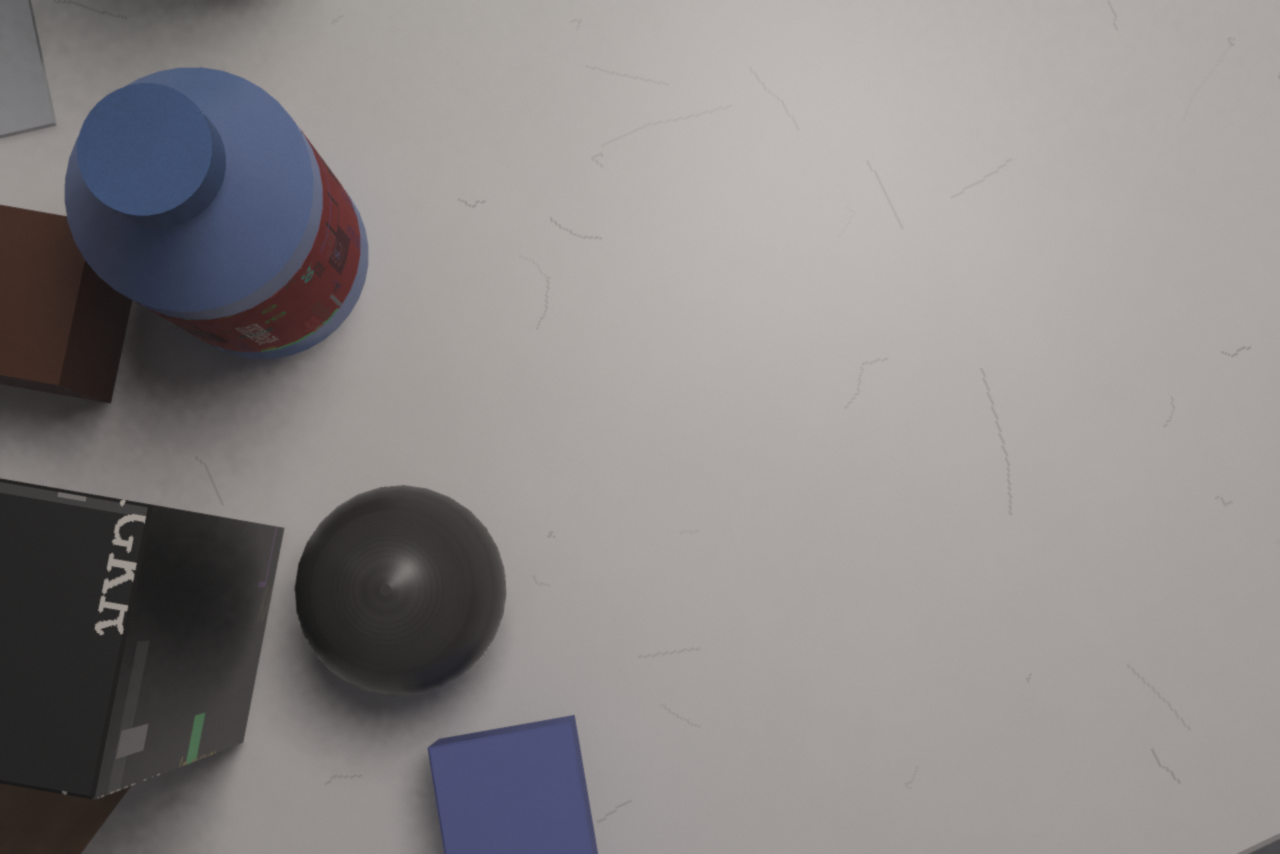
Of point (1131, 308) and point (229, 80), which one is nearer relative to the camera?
point (229, 80)

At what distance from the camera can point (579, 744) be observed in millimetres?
485

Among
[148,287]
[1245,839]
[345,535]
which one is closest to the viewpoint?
[148,287]

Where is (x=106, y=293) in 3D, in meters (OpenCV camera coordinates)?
(-0.149, -0.037, 0.476)

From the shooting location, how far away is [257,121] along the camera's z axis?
0.407m

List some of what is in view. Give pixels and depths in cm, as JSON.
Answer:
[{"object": "bottle", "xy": [215, 213], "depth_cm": 39.5}]

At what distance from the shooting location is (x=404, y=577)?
1.429 feet

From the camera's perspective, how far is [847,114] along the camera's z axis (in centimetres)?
50.4

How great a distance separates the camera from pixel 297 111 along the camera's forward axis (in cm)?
50.5

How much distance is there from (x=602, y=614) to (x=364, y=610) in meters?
0.082

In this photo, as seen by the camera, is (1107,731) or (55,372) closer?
(55,372)

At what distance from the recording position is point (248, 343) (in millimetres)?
466

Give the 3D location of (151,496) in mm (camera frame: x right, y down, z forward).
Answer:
(-141, 20, 494)

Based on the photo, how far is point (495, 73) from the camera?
0.506 metres

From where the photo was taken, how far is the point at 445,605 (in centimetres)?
43.9

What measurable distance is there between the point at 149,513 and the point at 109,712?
0.138ft

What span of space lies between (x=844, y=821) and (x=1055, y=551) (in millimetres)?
98

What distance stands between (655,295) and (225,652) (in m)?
0.158
